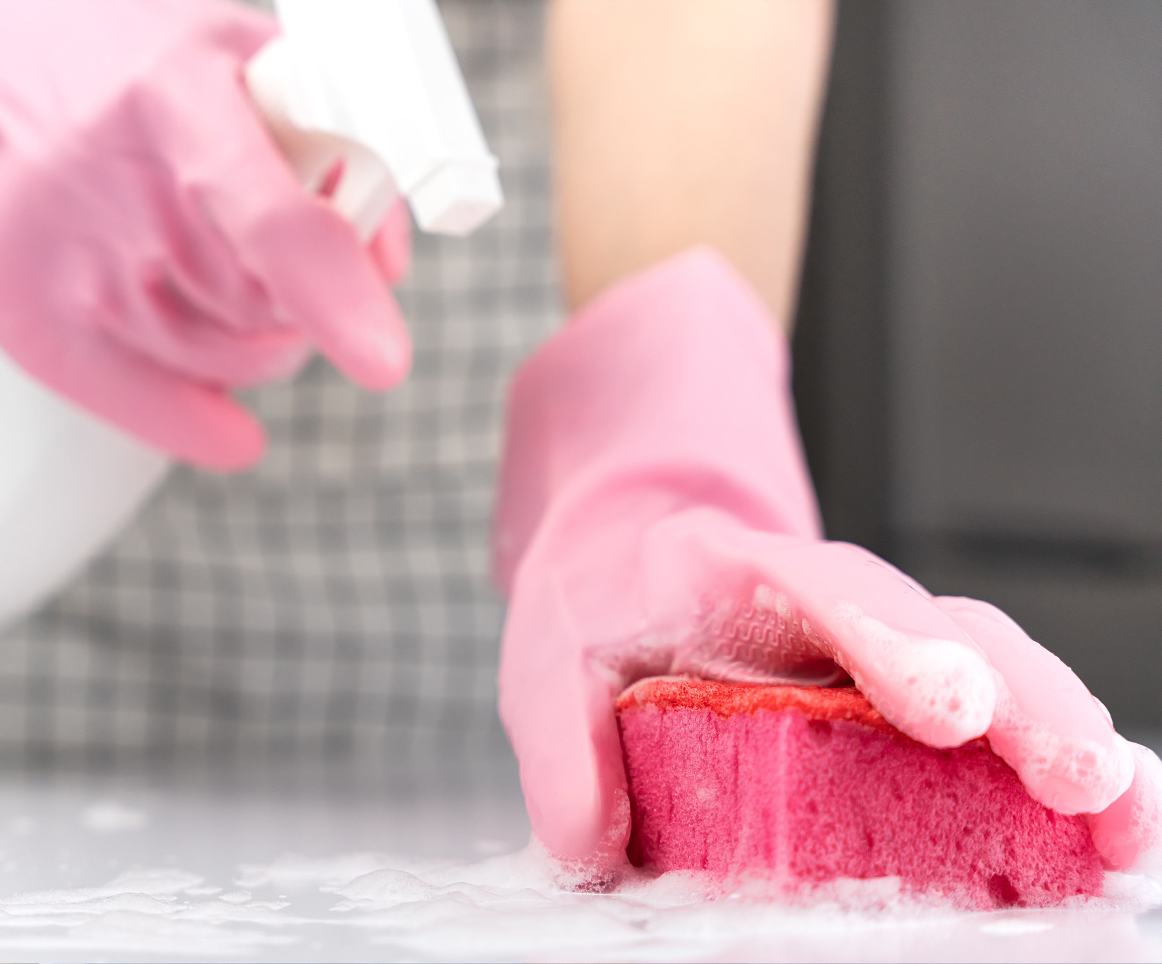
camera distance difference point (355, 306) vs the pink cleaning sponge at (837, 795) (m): 0.135
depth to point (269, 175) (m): 0.423
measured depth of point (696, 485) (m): 0.457
